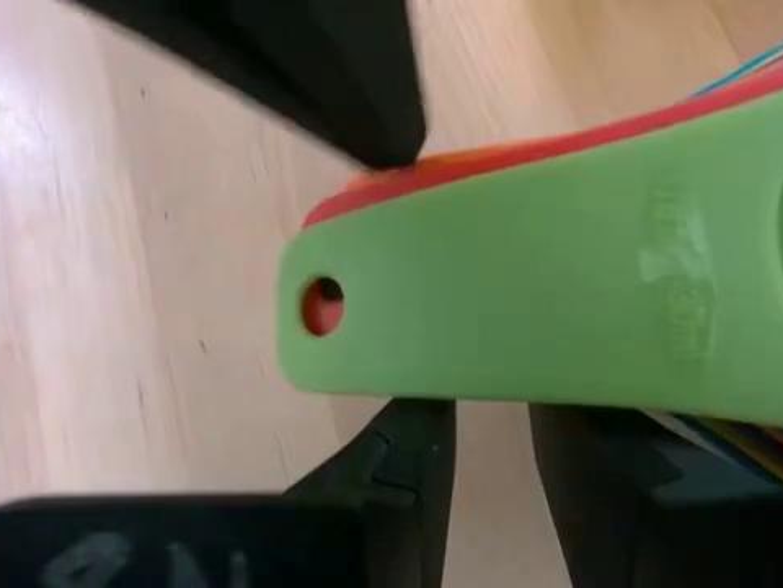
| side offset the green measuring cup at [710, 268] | 2.2 centimeters to the right. |
